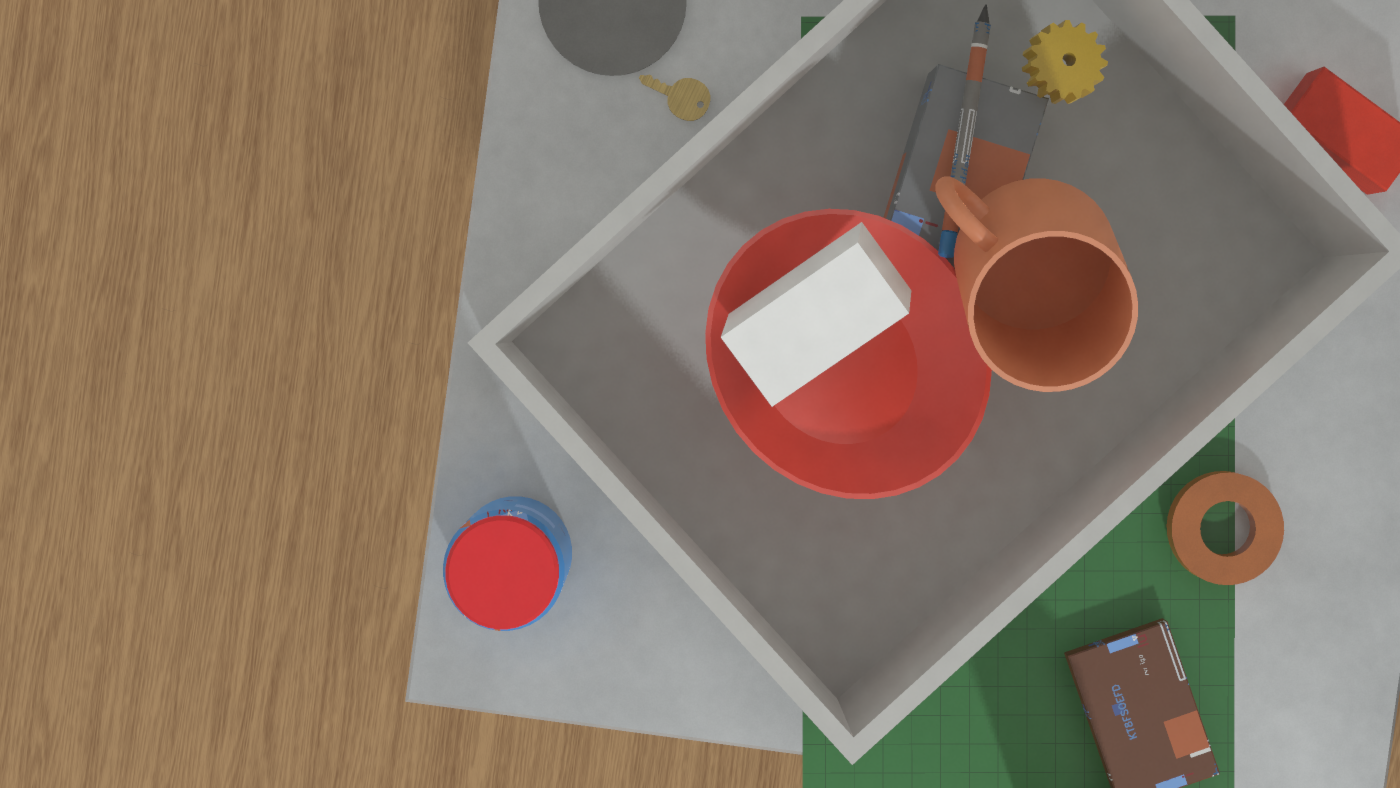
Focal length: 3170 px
**camera to the pen at x=966, y=123 distance pls
A) 4.0 ft
B) 5.7 ft
C) 11.7 ft
D) 8.2 ft**
B) 5.7 ft

**From the camera, how far is the block at x=817, y=314?
A) 3.2 ft
B) 5.4 ft**
B) 5.4 ft

**what depth is the jar at x=508, y=563 at
A) 2.9 ft
B) 5.5 ft**
B) 5.5 ft

**Tell me how far into the scene the mug at x=1041, y=285 sits, measured from the camera.
A) 9.7 ft
B) 5.7 ft
C) 28.6 ft
D) 16.7 ft**
B) 5.7 ft

**distance from camera to pixel x=1111, y=661?
A) 11.2 ft
B) 20.9 ft
C) 6.0 ft**
C) 6.0 ft

